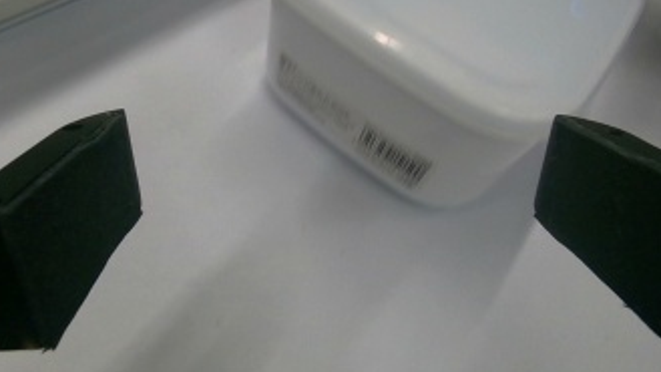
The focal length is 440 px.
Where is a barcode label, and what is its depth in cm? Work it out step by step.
Location: (396, 159)
Edges: (358, 139), (423, 176)
Size in the image = sqrt((423 - 358)^2 + (176 - 139)^2) = 75 px
Actual size ≈ 2.7 cm
Distance = focal length * actual size / size in the image = 440 * 2.7 / 75 = 15.8 cm
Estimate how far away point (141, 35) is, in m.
0.20
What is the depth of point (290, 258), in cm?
14.9
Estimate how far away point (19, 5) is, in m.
0.18
